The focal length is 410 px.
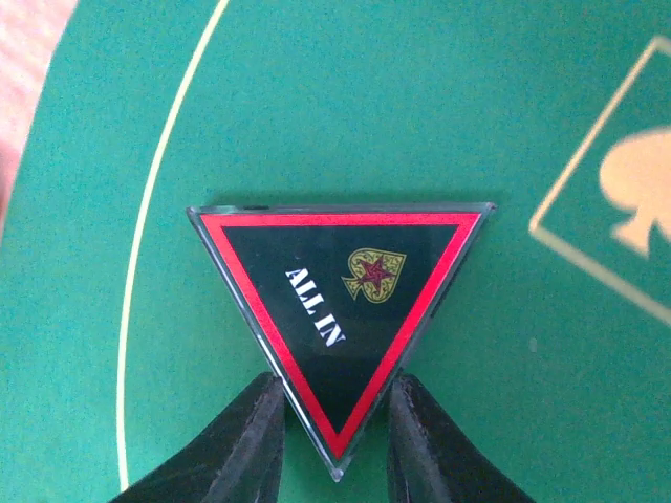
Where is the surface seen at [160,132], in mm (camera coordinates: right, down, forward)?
(-44, -30, 103)

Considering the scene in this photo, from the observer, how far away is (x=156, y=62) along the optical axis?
0.104m

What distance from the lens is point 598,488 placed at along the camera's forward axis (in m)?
0.092

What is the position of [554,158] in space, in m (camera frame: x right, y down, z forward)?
(0.051, -0.022, 0.096)

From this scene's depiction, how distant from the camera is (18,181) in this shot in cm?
10.5

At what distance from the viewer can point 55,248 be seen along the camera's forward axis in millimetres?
103

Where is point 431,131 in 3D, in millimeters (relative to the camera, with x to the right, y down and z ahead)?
(23, -29, 98)

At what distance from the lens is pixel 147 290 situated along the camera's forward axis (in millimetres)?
101

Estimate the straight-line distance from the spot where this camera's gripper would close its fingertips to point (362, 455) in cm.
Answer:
1.5

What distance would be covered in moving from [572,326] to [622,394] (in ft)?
0.061

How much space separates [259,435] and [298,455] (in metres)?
0.036

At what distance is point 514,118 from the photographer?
0.097 meters

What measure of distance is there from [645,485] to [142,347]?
121 mm

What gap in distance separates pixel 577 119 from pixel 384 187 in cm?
4.8

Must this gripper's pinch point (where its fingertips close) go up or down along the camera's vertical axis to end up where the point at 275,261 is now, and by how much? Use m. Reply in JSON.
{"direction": "up", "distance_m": 0.032}

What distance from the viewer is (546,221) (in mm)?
95

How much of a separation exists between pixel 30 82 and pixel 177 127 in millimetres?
43

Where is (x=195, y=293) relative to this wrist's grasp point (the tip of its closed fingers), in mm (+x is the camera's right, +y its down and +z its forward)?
(-35, -23, 5)

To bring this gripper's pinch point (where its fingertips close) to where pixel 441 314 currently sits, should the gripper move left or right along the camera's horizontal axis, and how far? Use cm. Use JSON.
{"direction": "right", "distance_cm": 2.4}

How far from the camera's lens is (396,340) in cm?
8.8

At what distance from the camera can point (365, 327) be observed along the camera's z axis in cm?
8.8

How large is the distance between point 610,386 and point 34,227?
0.475 feet
